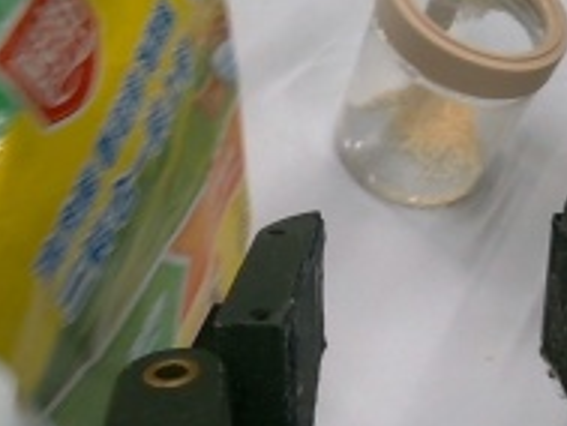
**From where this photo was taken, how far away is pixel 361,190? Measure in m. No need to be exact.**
That's 0.32 m.

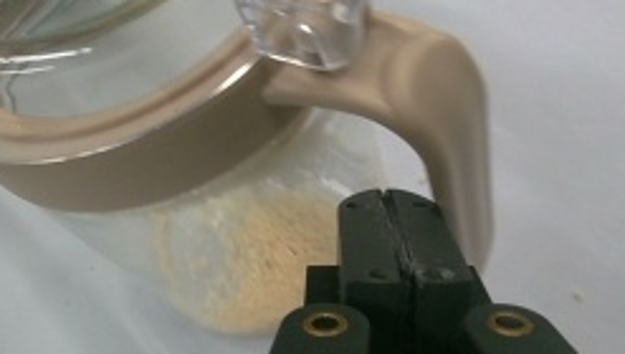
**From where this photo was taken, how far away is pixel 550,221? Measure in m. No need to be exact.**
That's 0.16 m.

